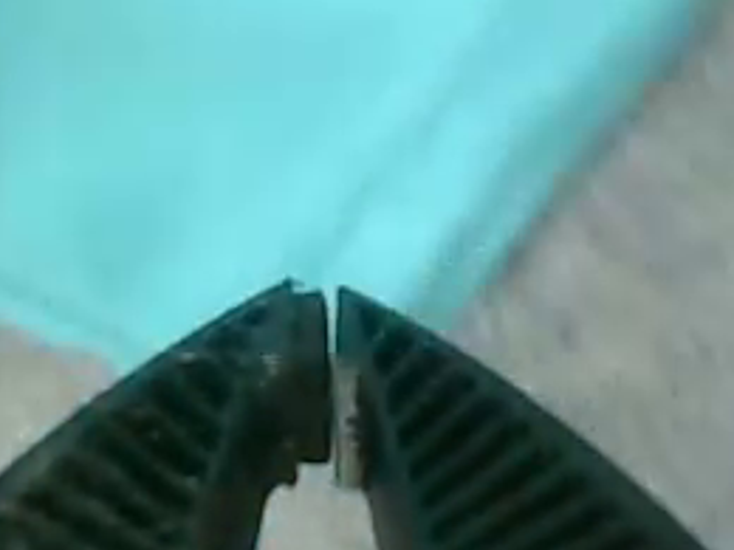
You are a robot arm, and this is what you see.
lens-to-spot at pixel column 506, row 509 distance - 10.2 cm
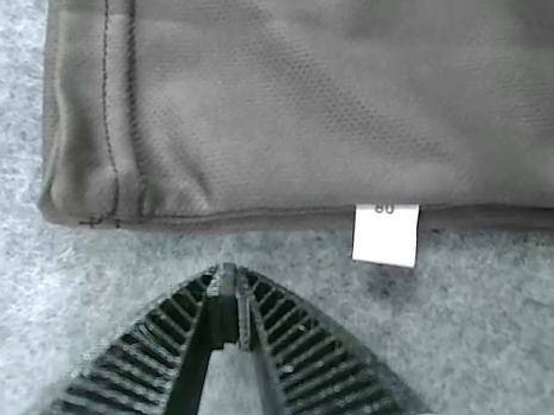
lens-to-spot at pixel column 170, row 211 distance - 12.8 cm
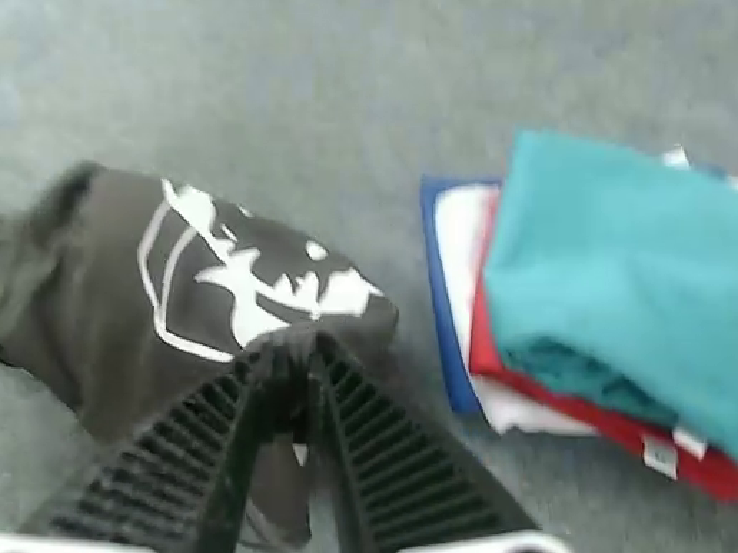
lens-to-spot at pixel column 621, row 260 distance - 29.7 cm
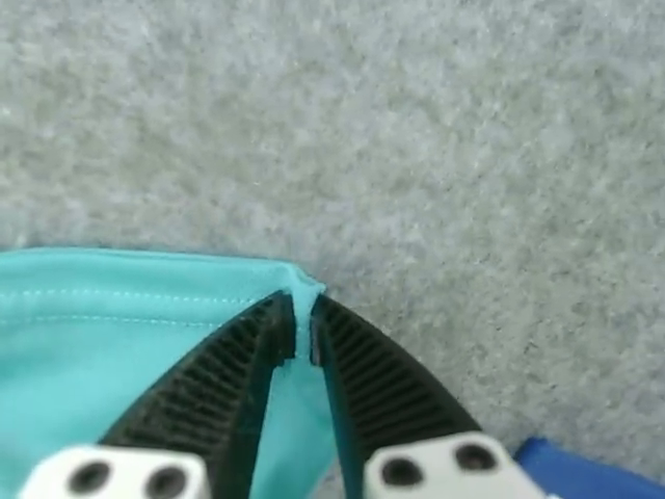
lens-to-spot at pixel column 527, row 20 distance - 11.8 cm
